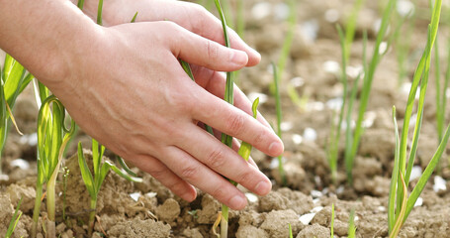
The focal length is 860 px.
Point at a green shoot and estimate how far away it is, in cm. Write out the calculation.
Location: (337, 127)
Endpoints: (333, 182), (341, 30)
Size in the image = √((341 − 333)² + (182 − 30)²) = 152 px
True size ≈ 15.3 cm
Depth = focal length × true size ÷ size in the image = 860 × 15.3 ÷ 152 = 86.6 cm
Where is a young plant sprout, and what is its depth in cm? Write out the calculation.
Location: (279, 121)
Endpoints: (274, 63), (283, 184)
Size in the image = √((283 − 274)² + (184 − 63)²) = 121 px
True size ≈ 11.4 cm
Depth = focal length × true size ÷ size in the image = 860 × 11.4 ÷ 121 = 81.0 cm
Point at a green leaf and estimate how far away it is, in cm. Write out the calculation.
Location: (86, 173)
Endpoints: (78, 143), (93, 196)
Size in the image = √((93 − 78)² + (196 − 143)²) = 55 px
True size ≈ 4.3 cm
Depth = focal length × true size ÷ size in the image = 860 × 4.3 ÷ 55 = 67.2 cm
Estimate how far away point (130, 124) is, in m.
0.612
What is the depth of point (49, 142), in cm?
65.2
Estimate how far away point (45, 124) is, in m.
0.661
